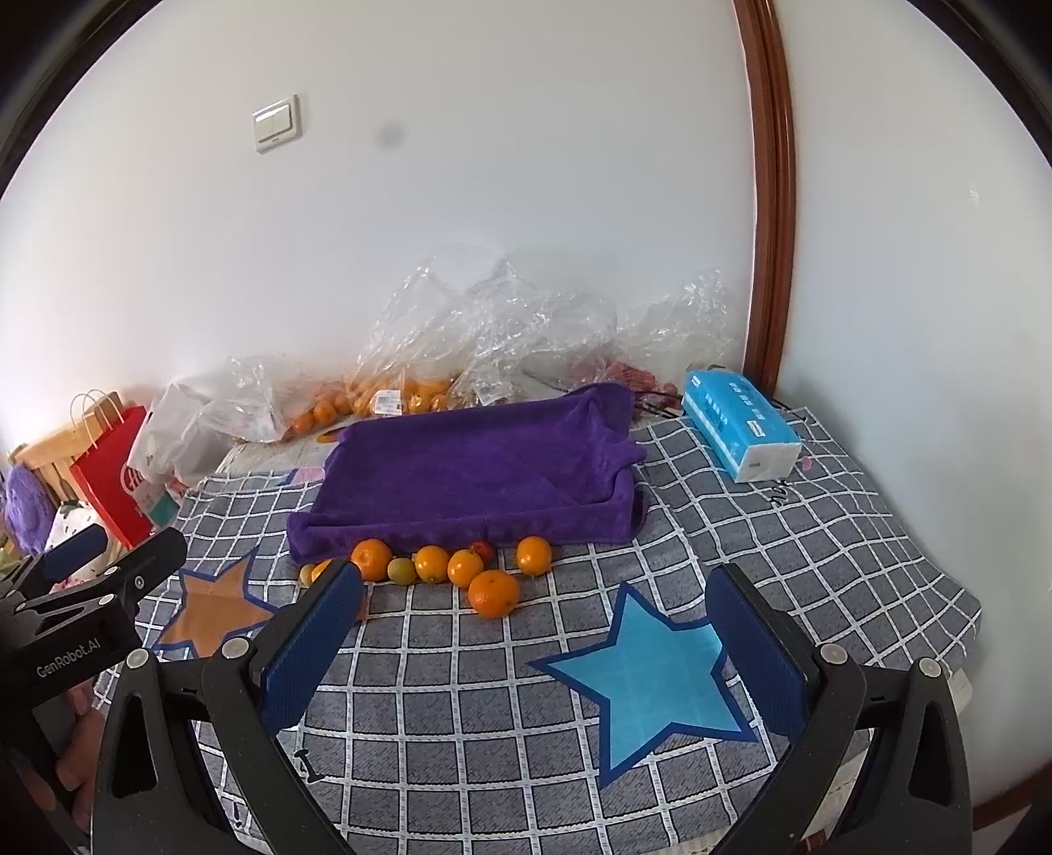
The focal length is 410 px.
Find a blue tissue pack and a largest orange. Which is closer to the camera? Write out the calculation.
Blue tissue pack: at (754, 443), depth: about 37.5 cm
Largest orange: at (494, 589), depth: about 30.6 cm
Compare the depths: 30.6 < 37.5
Closer: largest orange
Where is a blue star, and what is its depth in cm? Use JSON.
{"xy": [655, 684], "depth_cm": 24.8}
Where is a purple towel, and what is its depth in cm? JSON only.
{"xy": [505, 473], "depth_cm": 45.7}
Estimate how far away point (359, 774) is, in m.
0.20
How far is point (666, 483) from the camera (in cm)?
42.8
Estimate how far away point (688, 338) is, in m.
0.57
